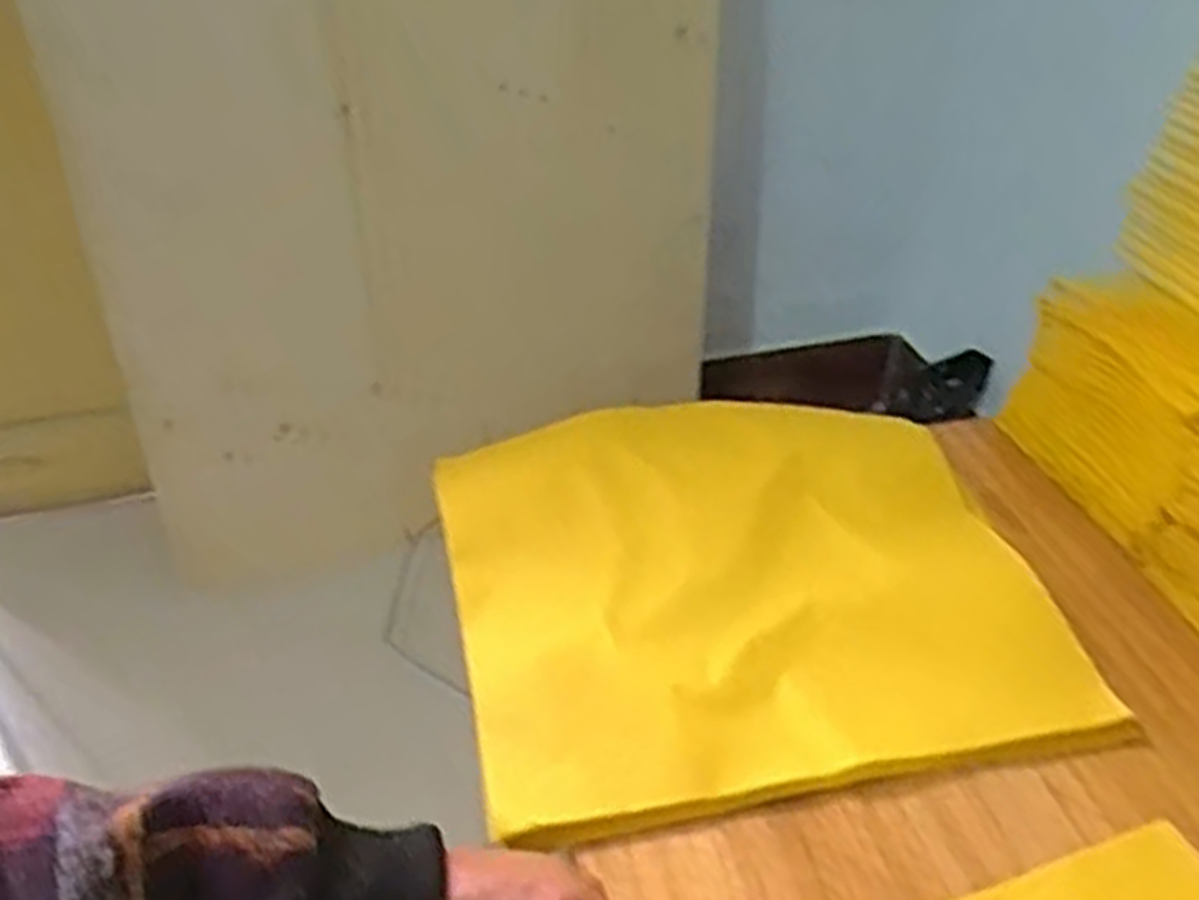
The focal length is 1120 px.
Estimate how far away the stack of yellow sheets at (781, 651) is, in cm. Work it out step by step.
Edge pixels: (488, 832), (1119, 699)
True size ≈ 35.0 cm
Size in pixels = √((1119 − 488)² + (832 − 699)²) = 645 px
Depth = focal length × true size / size in pixels = 1120 × 35.0 / 645 = 60.8 cm
